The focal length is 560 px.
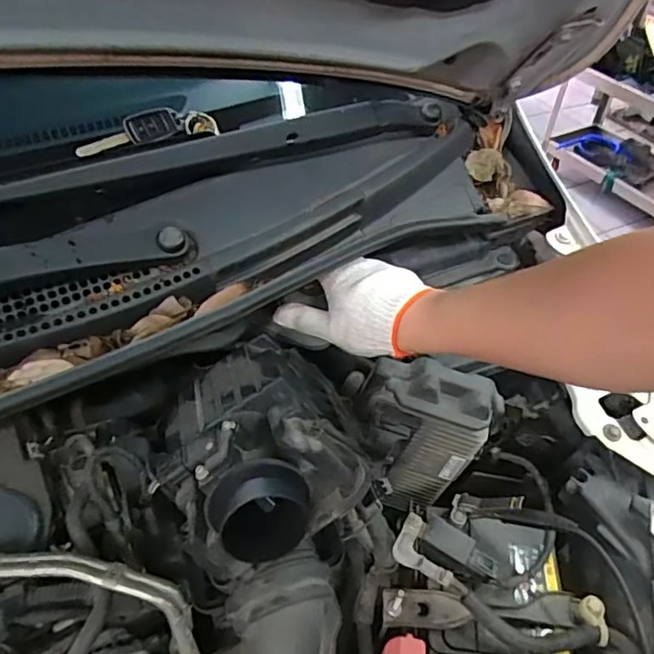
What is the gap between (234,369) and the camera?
0.52 metres

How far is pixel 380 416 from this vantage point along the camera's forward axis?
22.23 inches

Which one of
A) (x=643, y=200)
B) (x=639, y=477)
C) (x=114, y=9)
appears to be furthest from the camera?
(x=643, y=200)

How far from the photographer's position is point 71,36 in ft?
1.17

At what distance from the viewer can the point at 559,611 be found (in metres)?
0.49

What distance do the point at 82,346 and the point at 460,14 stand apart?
1.325 ft

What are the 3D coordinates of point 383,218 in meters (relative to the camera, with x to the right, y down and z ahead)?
(0.059, -0.113, 0.587)

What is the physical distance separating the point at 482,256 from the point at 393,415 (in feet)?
0.72

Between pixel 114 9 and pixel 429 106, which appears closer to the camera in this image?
pixel 114 9

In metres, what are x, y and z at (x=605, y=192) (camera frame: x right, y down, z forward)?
(1.213, -0.587, 2.462)

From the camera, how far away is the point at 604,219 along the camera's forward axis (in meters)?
2.46

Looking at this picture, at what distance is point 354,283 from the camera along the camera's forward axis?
507mm

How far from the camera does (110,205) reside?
495 mm

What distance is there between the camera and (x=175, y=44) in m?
0.39

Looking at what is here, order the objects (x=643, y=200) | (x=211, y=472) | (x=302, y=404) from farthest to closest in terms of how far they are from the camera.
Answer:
(x=643, y=200)
(x=302, y=404)
(x=211, y=472)

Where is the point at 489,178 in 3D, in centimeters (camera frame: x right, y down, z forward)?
(19.0, -17.3, 66.0)

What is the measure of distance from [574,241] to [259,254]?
1.234ft

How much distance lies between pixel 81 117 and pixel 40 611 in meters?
0.46

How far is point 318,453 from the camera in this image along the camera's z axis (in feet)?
1.37

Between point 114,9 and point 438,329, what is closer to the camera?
point 114,9

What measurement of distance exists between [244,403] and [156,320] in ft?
0.32

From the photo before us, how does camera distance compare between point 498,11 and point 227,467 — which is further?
point 498,11

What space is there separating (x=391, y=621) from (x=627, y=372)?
0.29 metres
